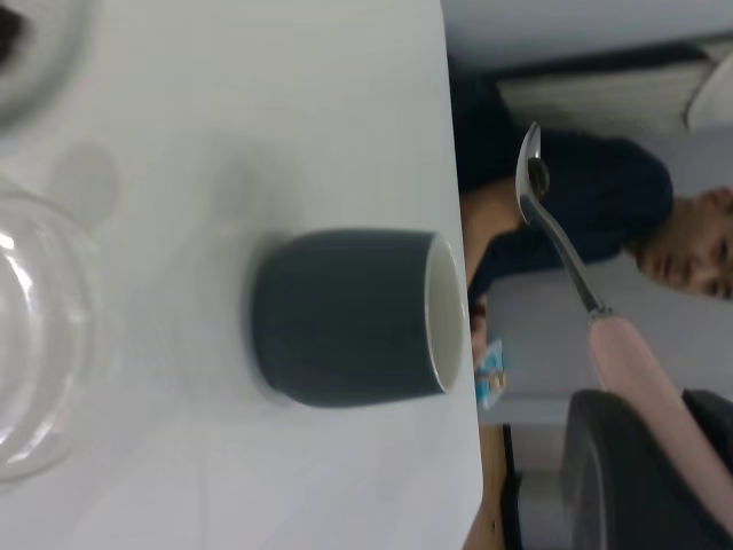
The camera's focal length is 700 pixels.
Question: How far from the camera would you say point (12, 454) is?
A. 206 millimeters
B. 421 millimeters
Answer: A

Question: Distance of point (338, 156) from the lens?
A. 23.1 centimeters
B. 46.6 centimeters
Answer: B

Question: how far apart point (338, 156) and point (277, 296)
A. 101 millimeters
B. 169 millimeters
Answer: B

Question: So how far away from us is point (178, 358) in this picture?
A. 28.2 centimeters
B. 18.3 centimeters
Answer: A

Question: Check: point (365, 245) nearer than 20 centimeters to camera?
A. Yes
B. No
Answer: B

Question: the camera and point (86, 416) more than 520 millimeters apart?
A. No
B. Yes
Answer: A

